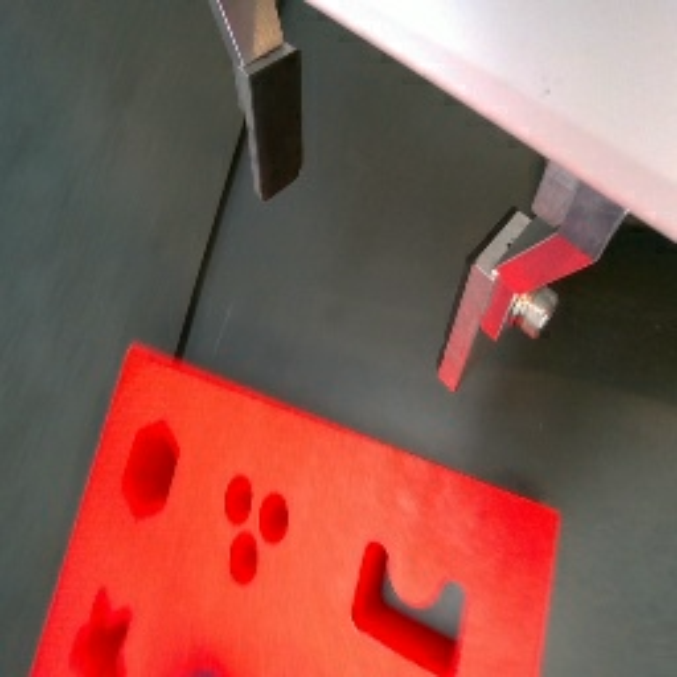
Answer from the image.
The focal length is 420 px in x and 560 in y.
Depth estimate for pixel (181, 527), please. Use a full sentence.
The depth of pixel (181, 527) is 8.1 in.
How much farther from the camera is pixel (612, 360) than pixel (427, 554)? Use a full sentence.
Behind pixel (427, 554), at a greater camera distance, sits pixel (612, 360), by 1.4 in.
How much distance separates the camera from pixel (144, 503)? Use a full sentence.
The camera depth at pixel (144, 503) is 8.9 in.
I'd like the distance from the camera to pixel (38, 80). Use a full sentence.
The estimated depth of pixel (38, 80) from the camera is 9.8 in.
distance from camera to pixel (321, 88)? Use a full sentence.
Pixel (321, 88) has a depth from the camera of 11.7 in.
